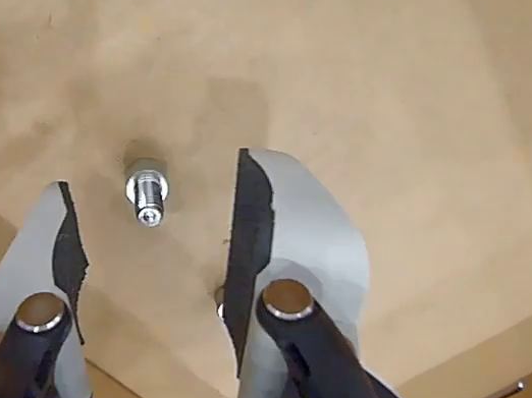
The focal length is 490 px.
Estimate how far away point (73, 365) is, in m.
0.086
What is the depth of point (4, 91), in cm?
12.8
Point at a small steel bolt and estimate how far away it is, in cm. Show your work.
Location: (144, 187)
Endpoints: (147, 159), (147, 226)
Size in the image = 226 - 159 = 67 px
Actual size: about 1.9 cm
Depth = focal length * actual size / size in the image = 490 * 1.9 / 67 = 13.9 cm
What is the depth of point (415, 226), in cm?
16.3
